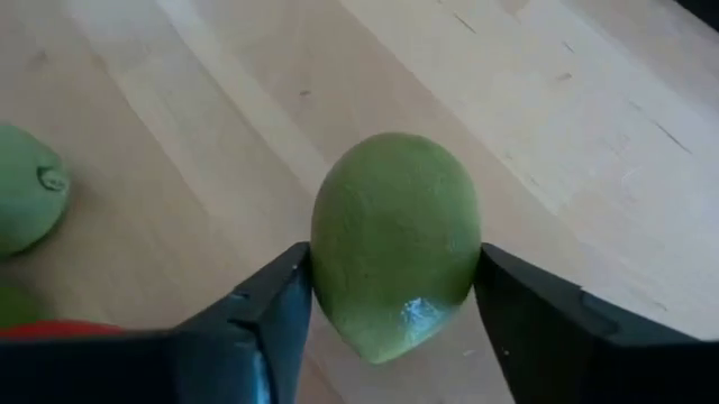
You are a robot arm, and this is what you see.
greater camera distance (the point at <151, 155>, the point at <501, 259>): the point at <151, 155>
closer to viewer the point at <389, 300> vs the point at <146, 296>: the point at <389, 300>
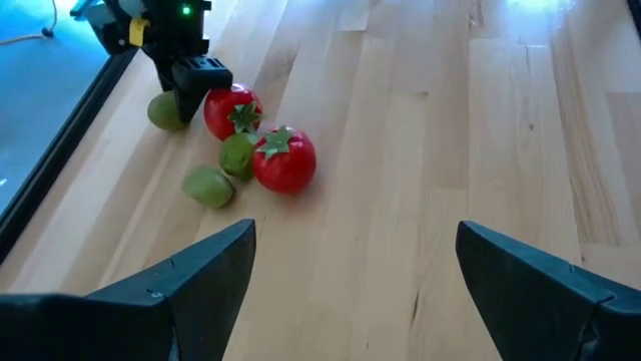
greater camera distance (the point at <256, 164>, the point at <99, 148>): the point at <99, 148>
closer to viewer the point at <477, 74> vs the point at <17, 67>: the point at <477, 74>
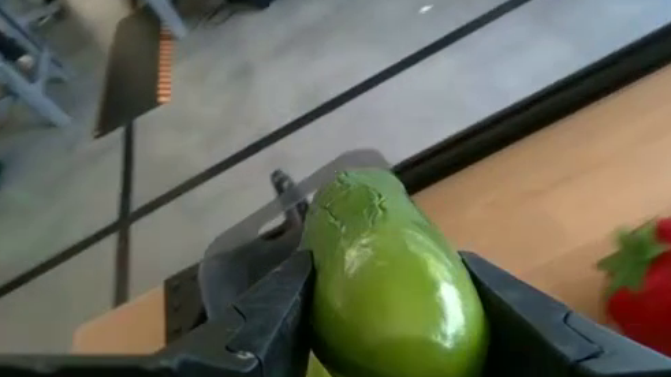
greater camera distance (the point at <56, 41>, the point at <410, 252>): the point at <56, 41>
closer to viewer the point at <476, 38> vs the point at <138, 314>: the point at <138, 314>
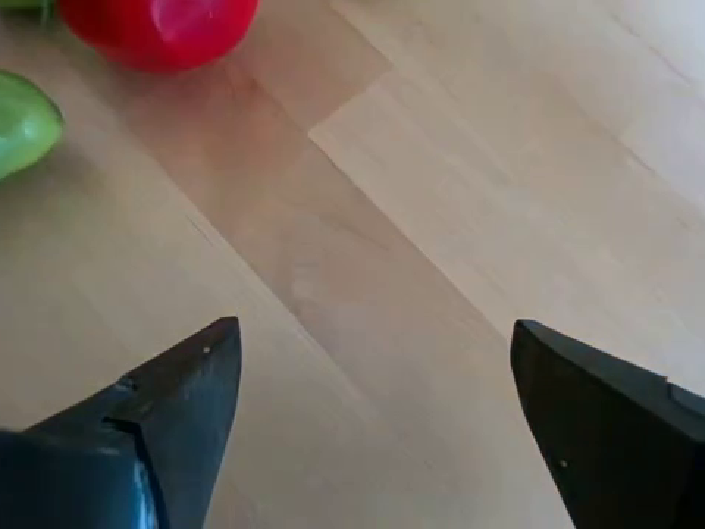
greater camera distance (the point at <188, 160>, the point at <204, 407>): the point at <188, 160>
